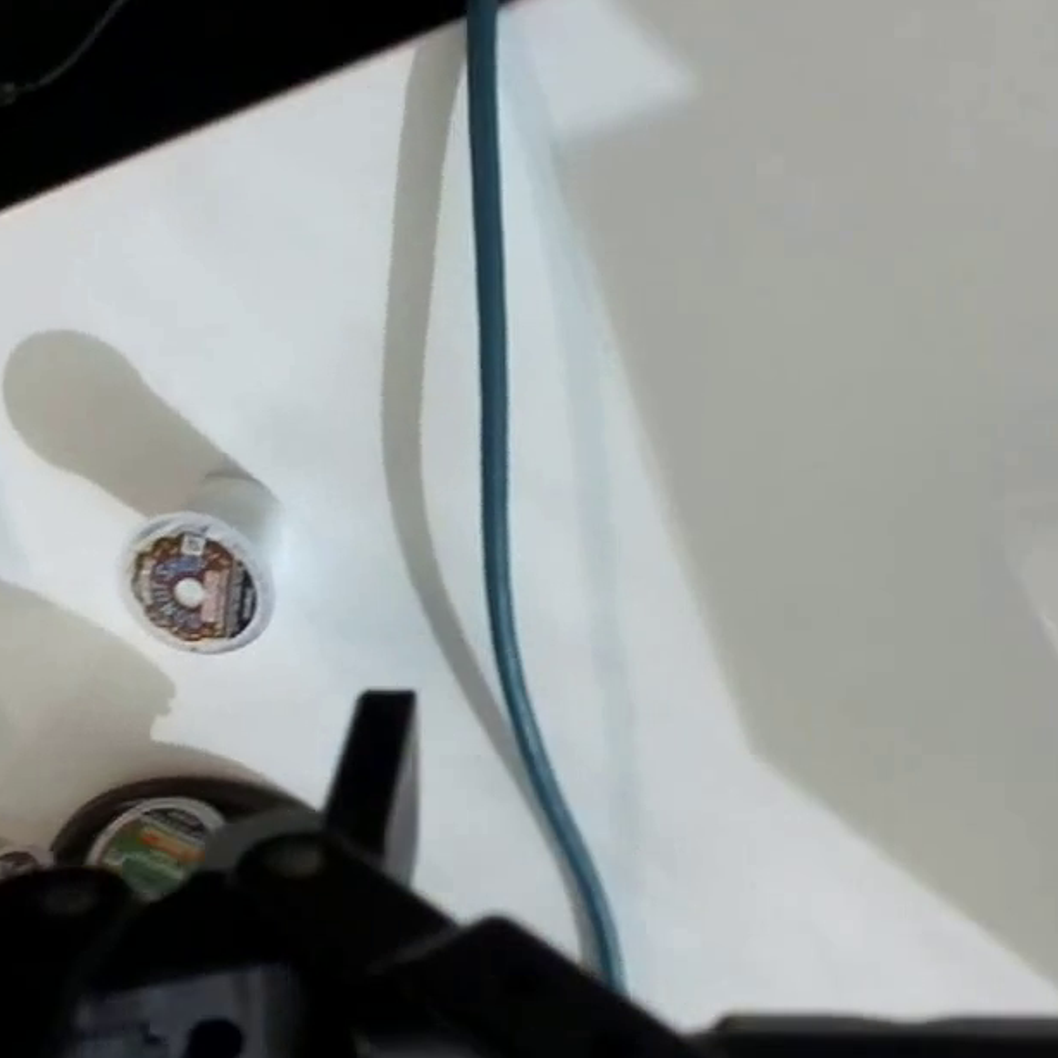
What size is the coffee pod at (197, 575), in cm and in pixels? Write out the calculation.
Actual size ≈ 5.3 cm
Endpoints: (196, 652), (200, 485)
Size in pixels = √((200 - 196)² + (652 - 485)²) = 167 px
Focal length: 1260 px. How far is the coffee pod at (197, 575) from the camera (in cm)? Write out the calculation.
Distance = focal length · actual size / size in pixels = 1260 · 5.3 / 167 = 40.0 cm
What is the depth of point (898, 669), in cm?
42.1
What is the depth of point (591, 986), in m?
0.092
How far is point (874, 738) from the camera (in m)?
0.434
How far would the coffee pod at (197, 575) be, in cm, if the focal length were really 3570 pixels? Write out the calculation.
Distance = focal length · actual size / size in pixels = 3570 · 5.3 / 167 = 113.3 cm
